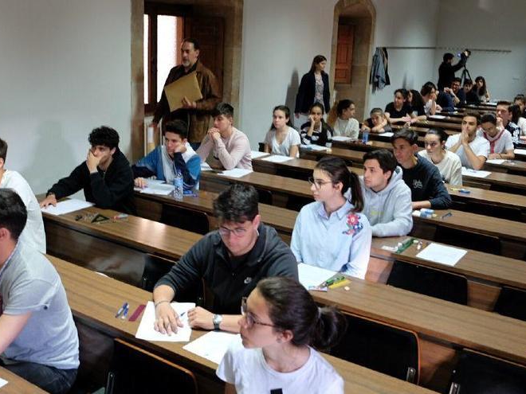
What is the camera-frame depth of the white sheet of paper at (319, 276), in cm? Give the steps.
Opposite edges: (297, 264), (335, 274)
Real size across the line of sight ≈ 21.0 cm
Size in the image = √((335 − 297)² + (274 − 264)²) = 39 px
Focal length ≈ 590 px
Depth = focal length × real size ÷ size in the image = 590 × 21.0 ÷ 39 = 317.7 cm
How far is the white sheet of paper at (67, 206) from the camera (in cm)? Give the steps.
Opposite edges: (43, 212), (86, 201)
Real size across the line of sight ≈ 32.9 cm
Size in the image = √((86 − 43)² + (212 − 201)²) = 44 px
Depth = focal length × real size ÷ size in the image = 590 × 32.9 ÷ 44 = 441.2 cm
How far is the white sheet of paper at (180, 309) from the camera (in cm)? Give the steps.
Opposite edges: (135, 333), (191, 333)
Real size across the line of sight ≈ 23.8 cm
Size in the image = 191 − 135 = 56 px
Depth = focal length × real size ÷ size in the image = 590 × 23.8 ÷ 56 = 250.8 cm
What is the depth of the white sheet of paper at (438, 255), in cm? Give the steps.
Opposite edges: (416, 256), (466, 251)
Real size across the line of sight ≈ 31.6 cm
Size in the image = √((466 − 416)² + (256 − 251)²) = 50 px
Depth = focal length × real size ÷ size in the image = 590 × 31.6 ÷ 50 = 372.9 cm
